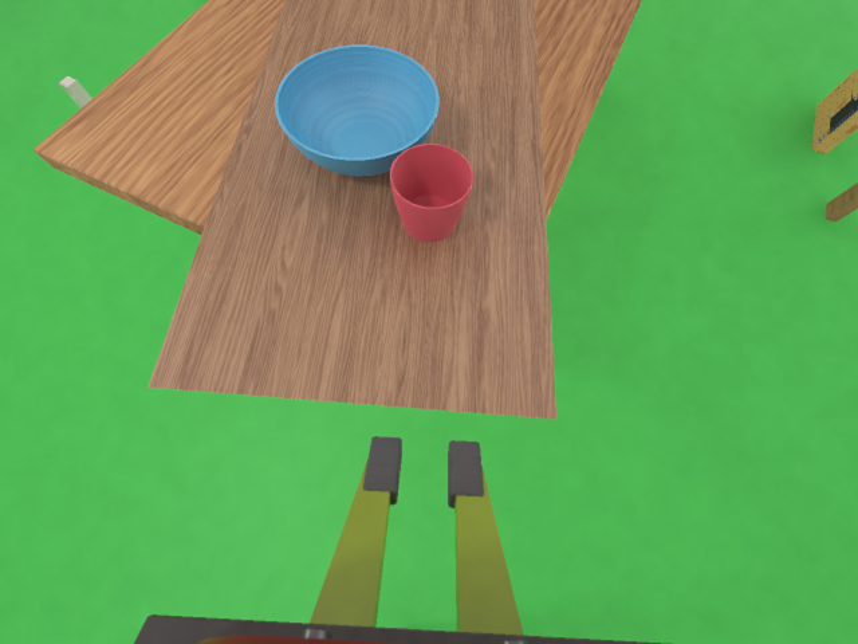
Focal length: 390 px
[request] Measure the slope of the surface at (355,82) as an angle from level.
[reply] 56 degrees.
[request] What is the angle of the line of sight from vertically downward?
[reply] 23 degrees.
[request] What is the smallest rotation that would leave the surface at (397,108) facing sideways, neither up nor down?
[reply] 47 degrees.
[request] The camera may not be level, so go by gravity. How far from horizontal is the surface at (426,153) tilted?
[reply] 86 degrees.
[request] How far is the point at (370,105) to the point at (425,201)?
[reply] 6.0in.
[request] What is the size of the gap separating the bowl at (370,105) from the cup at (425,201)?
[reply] 0.3in.
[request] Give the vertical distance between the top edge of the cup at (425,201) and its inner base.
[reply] 2.4in.
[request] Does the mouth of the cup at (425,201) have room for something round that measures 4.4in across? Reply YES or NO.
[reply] NO.
